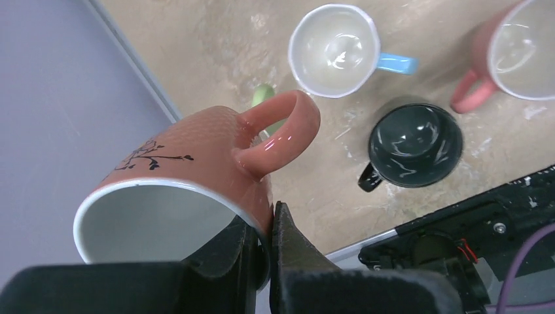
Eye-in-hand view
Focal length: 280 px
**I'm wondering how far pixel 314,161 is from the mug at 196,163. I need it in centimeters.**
32.1 cm

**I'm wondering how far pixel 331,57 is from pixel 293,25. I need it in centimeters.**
6.5 cm

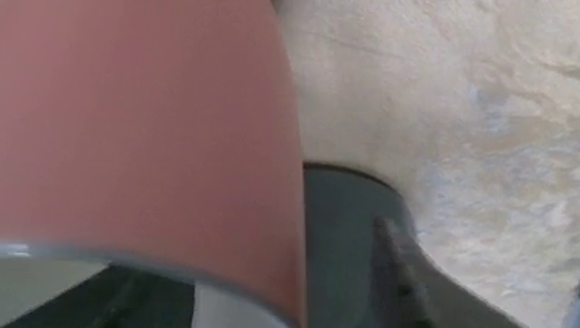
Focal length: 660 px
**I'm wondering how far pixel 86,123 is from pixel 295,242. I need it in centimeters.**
4.1 cm

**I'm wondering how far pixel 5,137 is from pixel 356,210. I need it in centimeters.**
15.0 cm

